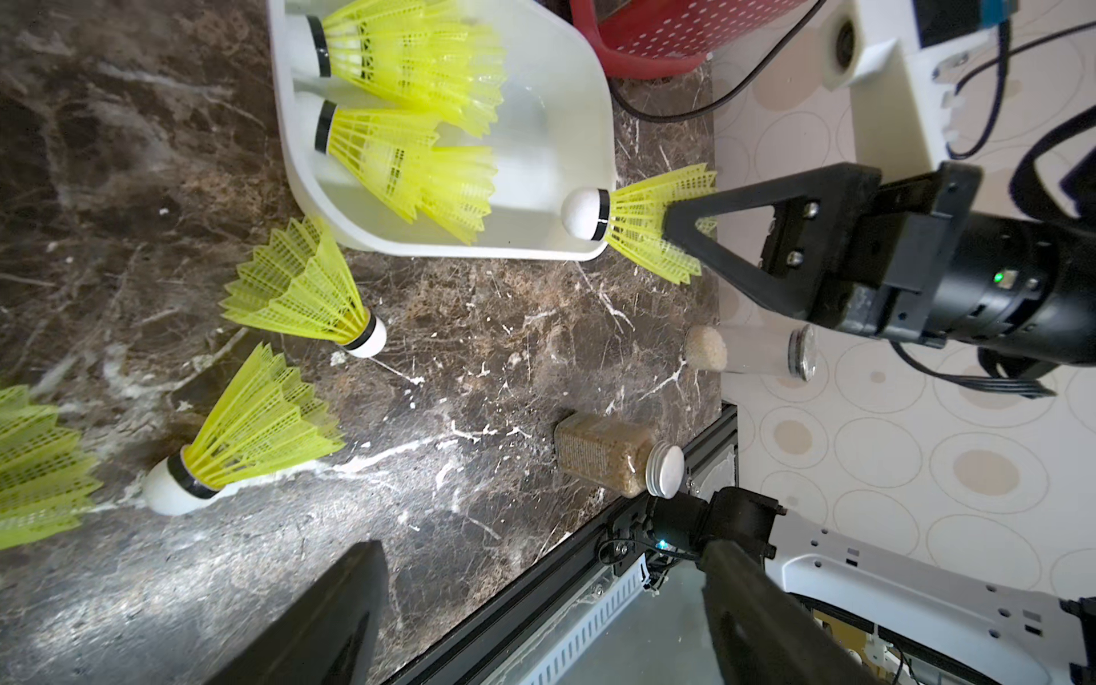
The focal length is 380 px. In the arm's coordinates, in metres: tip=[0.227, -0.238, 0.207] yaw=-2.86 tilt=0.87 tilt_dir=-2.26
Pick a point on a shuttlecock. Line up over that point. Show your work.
Shuttlecock: pixel (268, 429)
Going straight down, the gripper lands at: (340, 439)
Error right in the picture ≈ -0.033 m
Error up in the picture ≈ 0.012 m
Picture right, in the arm's axes = (cos(yaw), sin(yaw)) = (cos(-2.86), sin(-2.86)) = (-0.961, -0.278)
Picture up, in the arm's axes = (-sin(yaw), cos(yaw)) = (0.278, -0.961)
Move = error right × picture right + error up × picture up = -0.033 × (-0.961, -0.278) + 0.012 × (0.278, -0.961) = (0.035, -0.002) m
New position = tip + move = (0.227, -0.238) + (0.035, -0.002) = (0.262, -0.240) m
Length of the move = √(0.035² + (-0.002)²) = 0.035 m
Lined up before moving (within 0.02 m)? 0.035 ≥ 0.02, so no
